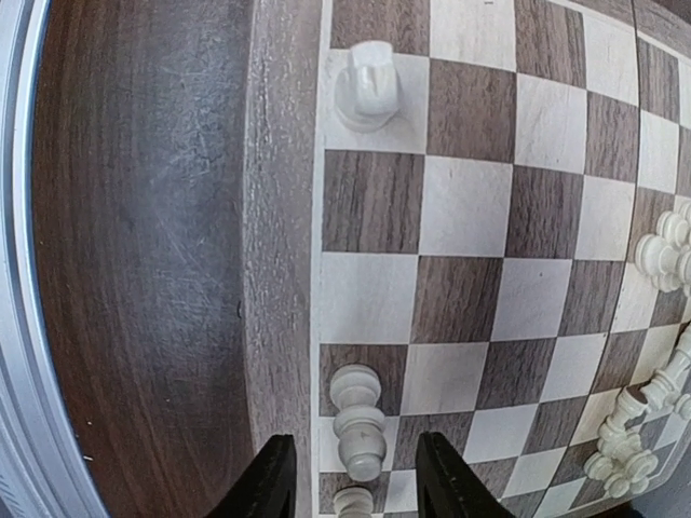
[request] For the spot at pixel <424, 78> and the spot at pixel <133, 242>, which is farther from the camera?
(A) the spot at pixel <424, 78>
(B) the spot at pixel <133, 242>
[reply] (B) the spot at pixel <133, 242>
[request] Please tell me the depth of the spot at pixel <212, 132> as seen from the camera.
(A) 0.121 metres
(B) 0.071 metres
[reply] (A) 0.121 metres
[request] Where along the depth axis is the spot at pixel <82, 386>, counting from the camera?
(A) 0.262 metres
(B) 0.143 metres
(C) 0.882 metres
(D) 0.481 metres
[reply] (B) 0.143 metres
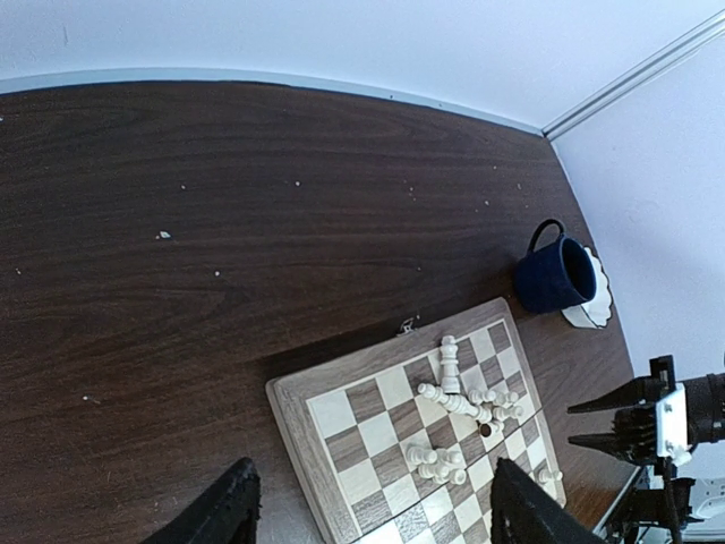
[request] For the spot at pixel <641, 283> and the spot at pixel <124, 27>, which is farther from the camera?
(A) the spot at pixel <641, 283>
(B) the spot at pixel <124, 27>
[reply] (A) the spot at pixel <641, 283>
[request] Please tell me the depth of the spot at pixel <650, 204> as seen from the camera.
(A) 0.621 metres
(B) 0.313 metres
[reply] (A) 0.621 metres
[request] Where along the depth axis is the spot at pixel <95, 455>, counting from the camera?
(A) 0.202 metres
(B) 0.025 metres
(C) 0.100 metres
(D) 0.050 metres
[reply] (A) 0.202 metres
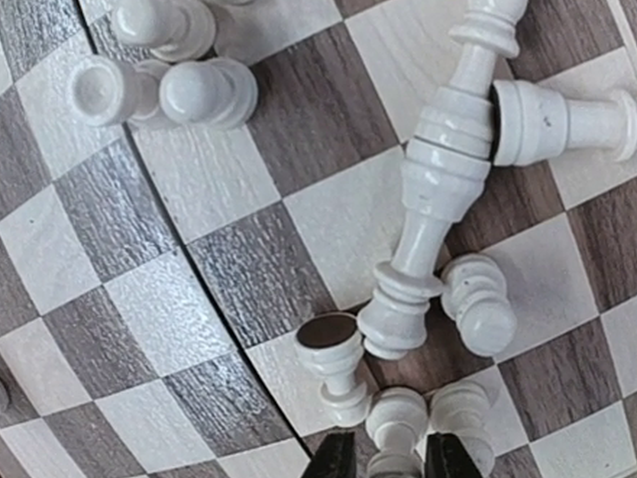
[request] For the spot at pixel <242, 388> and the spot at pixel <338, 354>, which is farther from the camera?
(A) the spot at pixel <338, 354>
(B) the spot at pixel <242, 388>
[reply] (B) the spot at pixel <242, 388>
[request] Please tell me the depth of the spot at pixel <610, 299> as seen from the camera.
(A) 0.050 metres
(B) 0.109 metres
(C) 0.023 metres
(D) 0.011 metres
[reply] (B) 0.109 metres
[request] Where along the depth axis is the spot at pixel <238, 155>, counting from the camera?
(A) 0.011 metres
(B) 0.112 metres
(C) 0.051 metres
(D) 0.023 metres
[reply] (B) 0.112 metres
